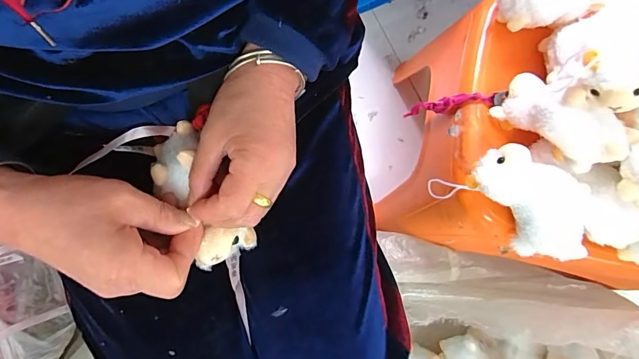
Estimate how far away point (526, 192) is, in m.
0.385
